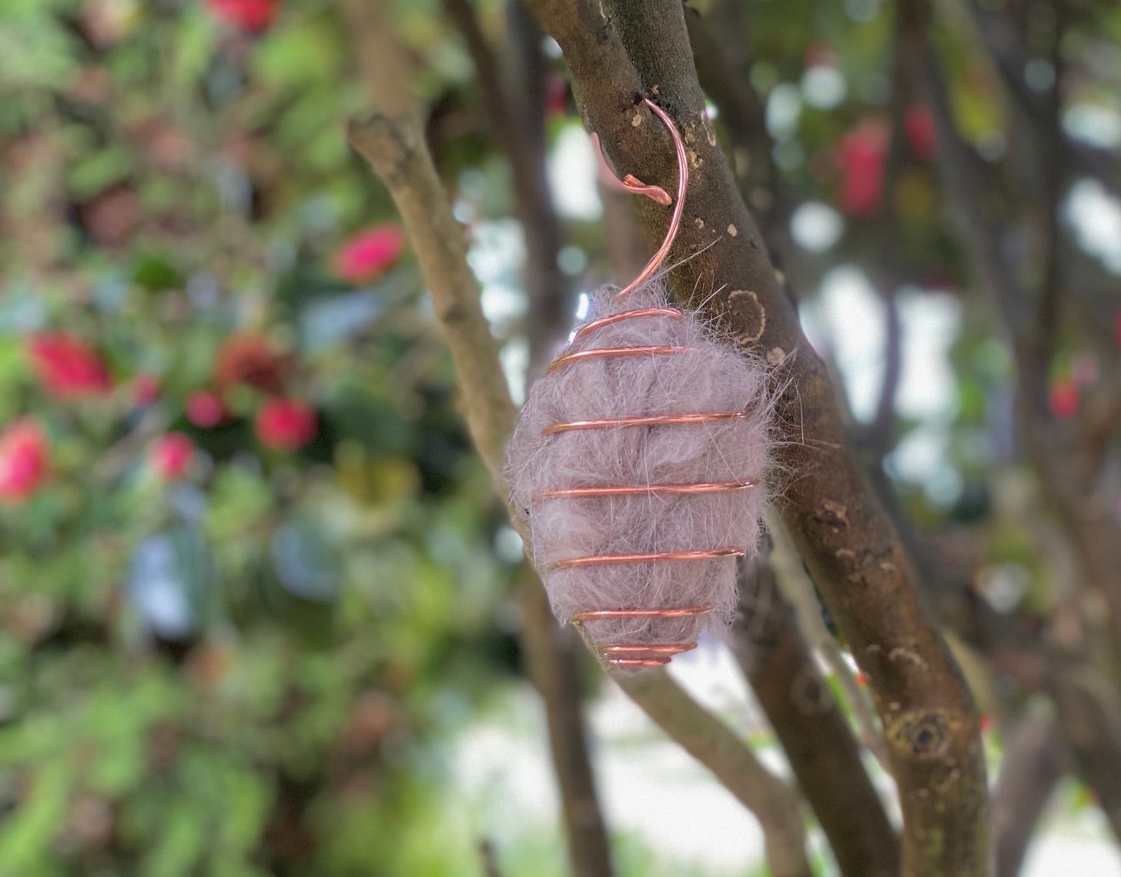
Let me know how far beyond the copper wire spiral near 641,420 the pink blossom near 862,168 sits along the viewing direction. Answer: 98.6 cm
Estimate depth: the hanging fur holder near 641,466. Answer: 50.0 cm
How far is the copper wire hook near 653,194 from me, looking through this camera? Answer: 51.4 cm
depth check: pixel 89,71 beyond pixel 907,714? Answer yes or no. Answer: Yes
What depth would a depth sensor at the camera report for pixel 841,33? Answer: 139.8 cm
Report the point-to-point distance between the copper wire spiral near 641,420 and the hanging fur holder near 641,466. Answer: 1.4 cm
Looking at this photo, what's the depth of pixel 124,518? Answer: 126.4 cm
